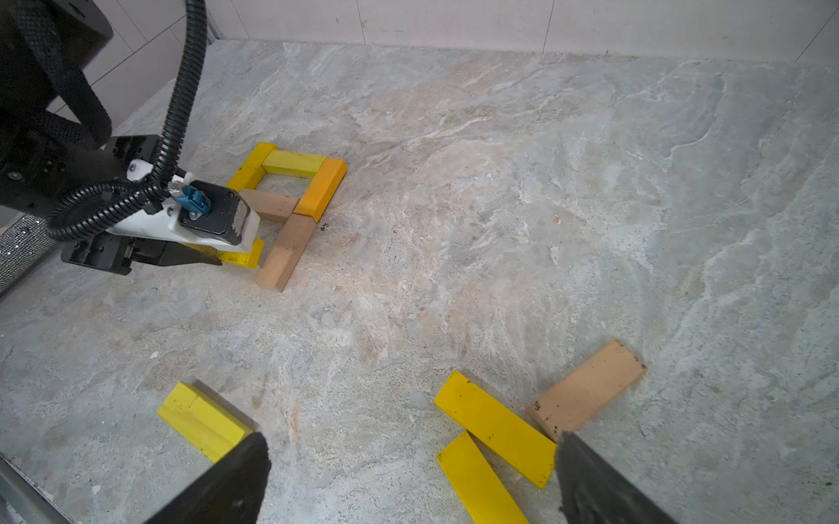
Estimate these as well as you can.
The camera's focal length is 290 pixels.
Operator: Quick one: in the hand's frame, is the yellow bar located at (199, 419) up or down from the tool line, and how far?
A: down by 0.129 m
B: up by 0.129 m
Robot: A
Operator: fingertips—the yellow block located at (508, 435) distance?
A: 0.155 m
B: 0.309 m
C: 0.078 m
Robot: A
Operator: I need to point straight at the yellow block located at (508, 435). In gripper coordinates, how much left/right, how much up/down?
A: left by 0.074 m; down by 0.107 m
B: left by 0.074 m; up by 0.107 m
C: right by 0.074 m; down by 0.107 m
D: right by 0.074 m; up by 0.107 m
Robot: C
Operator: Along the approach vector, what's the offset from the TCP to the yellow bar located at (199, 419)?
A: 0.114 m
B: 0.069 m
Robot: A
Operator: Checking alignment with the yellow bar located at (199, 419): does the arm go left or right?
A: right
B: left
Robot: B
